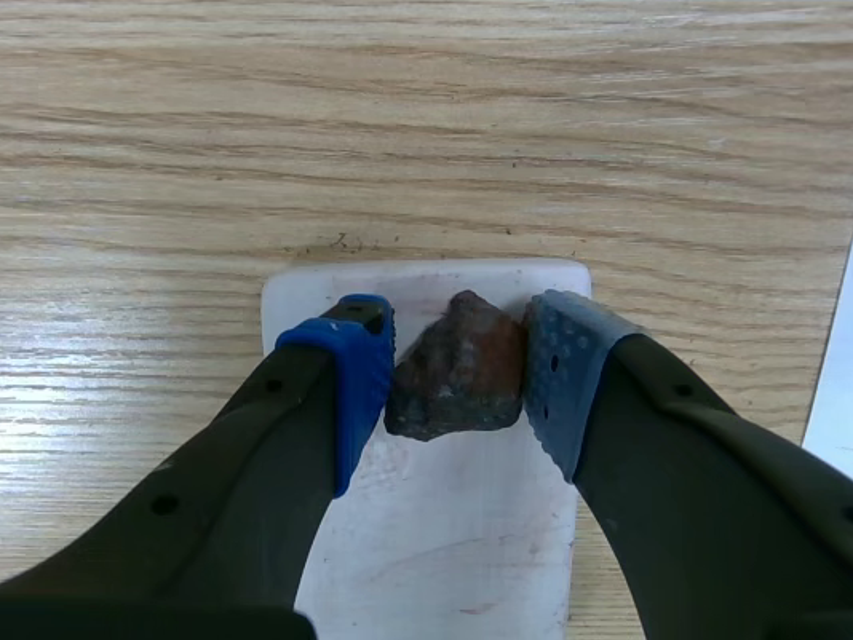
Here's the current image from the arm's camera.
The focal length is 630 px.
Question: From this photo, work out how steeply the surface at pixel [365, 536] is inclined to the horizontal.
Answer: 1 degree

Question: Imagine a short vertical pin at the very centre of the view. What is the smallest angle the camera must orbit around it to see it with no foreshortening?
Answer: 69 degrees

